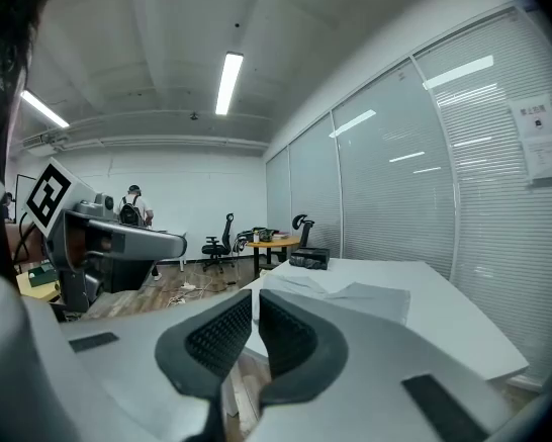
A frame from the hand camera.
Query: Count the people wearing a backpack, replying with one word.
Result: One
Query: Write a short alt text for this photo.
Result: A gripper's-eye view of an office with a white table, black office chairs and a person wearing a backpack in the background.
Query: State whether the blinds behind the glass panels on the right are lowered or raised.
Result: lowered
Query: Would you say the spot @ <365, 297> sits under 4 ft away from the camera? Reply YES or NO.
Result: YES
